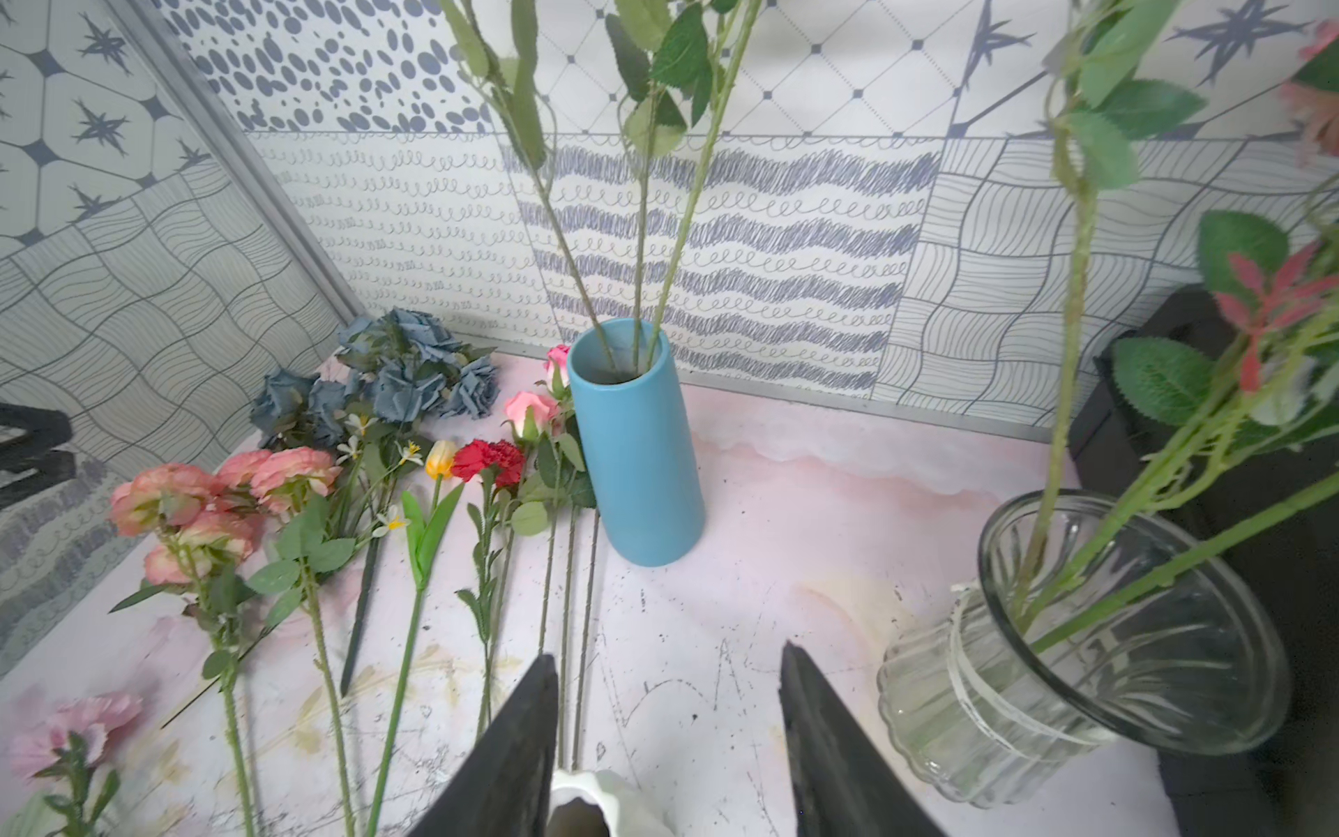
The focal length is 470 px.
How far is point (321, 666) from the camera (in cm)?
40.3
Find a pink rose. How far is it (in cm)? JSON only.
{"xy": [295, 472], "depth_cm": 48.6}
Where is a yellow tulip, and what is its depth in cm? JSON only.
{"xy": [443, 451], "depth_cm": 52.4}
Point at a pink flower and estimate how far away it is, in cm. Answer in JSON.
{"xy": [169, 492], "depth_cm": 44.7}
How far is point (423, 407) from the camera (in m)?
0.557
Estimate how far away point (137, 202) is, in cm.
52.9
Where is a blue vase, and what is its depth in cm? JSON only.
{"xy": [630, 413], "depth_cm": 30.5}
